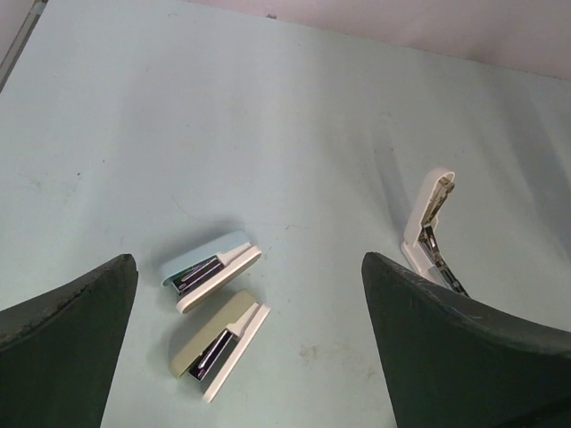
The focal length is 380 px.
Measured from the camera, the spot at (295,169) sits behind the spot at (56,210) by 108 millimetres.
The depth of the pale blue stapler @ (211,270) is 381 millimetres.
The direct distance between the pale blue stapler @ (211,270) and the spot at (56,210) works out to 182 millimetres.
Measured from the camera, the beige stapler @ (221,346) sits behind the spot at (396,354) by 232 millimetres.
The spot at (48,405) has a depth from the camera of 81 millimetres.
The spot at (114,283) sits 121 millimetres from the camera.
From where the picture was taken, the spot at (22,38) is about 515 millimetres away.
